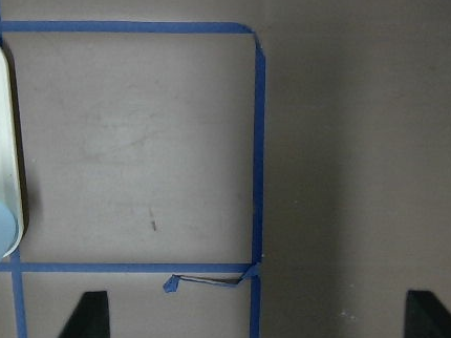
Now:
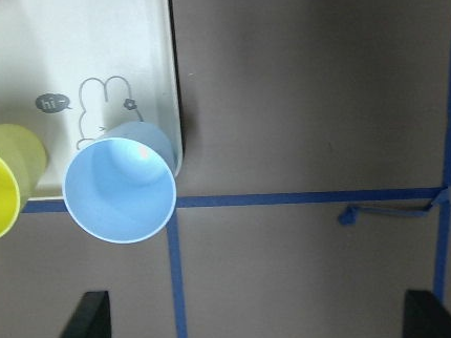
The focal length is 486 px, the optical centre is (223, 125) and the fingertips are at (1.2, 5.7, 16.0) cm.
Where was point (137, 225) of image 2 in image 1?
out of view
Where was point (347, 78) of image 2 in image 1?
[169, 169]
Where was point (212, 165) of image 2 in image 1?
[53, 236]
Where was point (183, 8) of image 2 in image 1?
[27, 107]
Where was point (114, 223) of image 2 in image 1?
out of view
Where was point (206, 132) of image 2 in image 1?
[47, 208]
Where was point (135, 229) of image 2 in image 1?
out of view
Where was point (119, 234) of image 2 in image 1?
out of view
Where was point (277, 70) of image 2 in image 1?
[109, 160]
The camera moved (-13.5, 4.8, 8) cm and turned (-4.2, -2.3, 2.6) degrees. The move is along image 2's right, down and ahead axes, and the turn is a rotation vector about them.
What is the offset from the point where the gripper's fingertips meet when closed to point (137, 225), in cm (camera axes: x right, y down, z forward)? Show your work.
Same point in image 1: out of view, so can't triangulate
Depth by eye ~ 35.3 cm
Right of the camera = (x - centre x) * depth / focal length = (137 - 223) * 35.3 / 486 = -6.2 cm
Down from the camera = (y - centre y) * depth / focal length = (225 - 125) * 35.3 / 486 = 7.3 cm
Offset = (right, down, depth) - fingertips = (-6.2, 7.3, 35.3) - (1.2, 5.7, 16.0) = (-7.4, 1.6, 19.3) cm
Would the fingertips close on that exact spot? no
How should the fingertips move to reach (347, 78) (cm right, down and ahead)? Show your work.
Same point in image 1: (169, 169)
Lens distortion: small
With the camera's turn undone = (169, 169) rotated by (4.2, 2.3, -2.6) degrees = (190, 135)
Shift in x = 190 - 347 = -157 px
Pixels from centre = 190 - 223 = -33 px
Depth = (focal length * move right - pixels from centre * move ahead) / shift = (486 * (-13.5) - (-33) * 8) / (-157) = (-6561 - (-264)) / (-157) = -6297 / (-157) = 40.1 cm
Right of the camera = (x - centre x) * depth / focal length = (347 - 223) * 40.1 / 486 = 10.2 cm
Down from the camera = (y - centre y) * depth / focal length = (78 - 125) * 40.1 / 486 = -3.9 cm
Offset = (right, down, depth) - fingertips = (10.2, -3.9, 40.1) - (1.2, 5.7, 16.0) = (9.0, -9.6, 24.1) cm
Would the fingertips close on that exact spot? no
